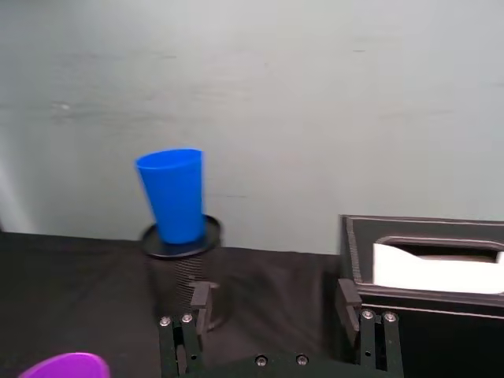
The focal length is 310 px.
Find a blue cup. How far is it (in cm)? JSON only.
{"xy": [170, 172], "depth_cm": 26.7}
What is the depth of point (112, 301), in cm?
37.3
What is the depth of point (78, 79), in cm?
72.2
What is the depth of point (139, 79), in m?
0.695
